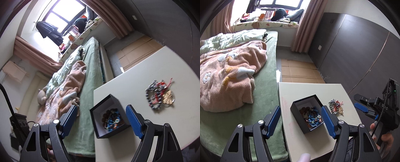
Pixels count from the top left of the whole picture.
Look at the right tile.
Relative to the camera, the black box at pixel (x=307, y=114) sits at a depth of 10.8 inches.
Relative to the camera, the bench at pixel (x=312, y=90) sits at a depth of 15.5 inches.
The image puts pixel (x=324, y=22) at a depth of 43.1 inches.
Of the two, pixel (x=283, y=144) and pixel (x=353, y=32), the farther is pixel (x=353, y=32).
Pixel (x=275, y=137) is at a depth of 7.8 inches.
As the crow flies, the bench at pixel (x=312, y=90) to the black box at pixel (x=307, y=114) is 5.9 inches.
